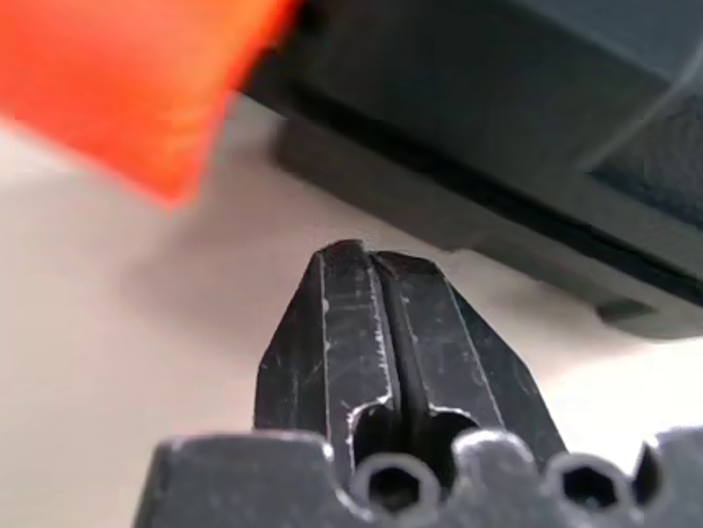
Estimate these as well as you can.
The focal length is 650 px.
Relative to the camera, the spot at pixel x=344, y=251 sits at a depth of 8.4 cm.
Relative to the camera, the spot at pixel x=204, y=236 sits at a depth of 10.3 cm.
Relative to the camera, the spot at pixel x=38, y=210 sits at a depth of 10.0 cm.
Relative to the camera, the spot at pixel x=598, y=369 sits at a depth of 11.8 cm.
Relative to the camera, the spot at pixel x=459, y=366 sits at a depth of 6.8 cm.
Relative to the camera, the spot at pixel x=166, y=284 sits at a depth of 10.2 cm.
